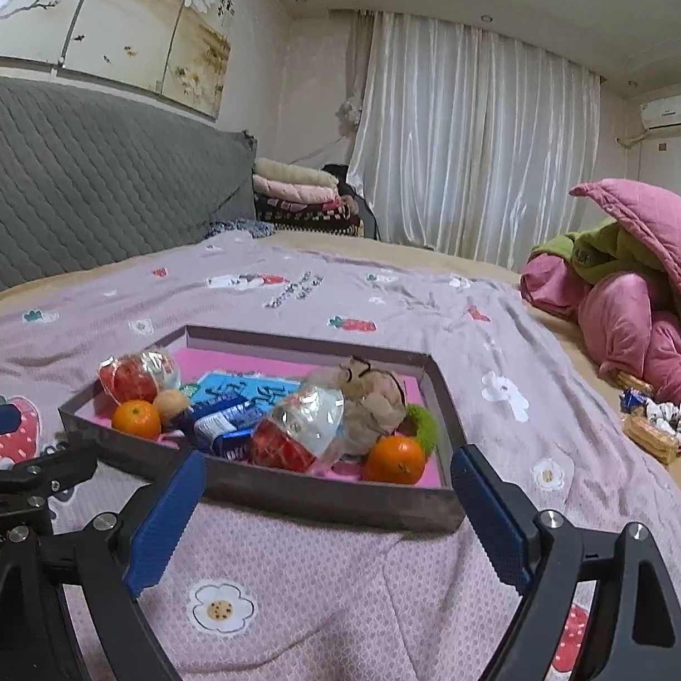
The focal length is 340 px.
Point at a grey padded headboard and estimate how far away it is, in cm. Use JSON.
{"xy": [97, 175], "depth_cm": 71.0}
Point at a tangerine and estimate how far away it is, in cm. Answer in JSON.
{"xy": [397, 459], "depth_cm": 19.8}
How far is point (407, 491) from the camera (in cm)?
17.8
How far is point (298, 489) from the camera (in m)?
0.186
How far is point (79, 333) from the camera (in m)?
0.378
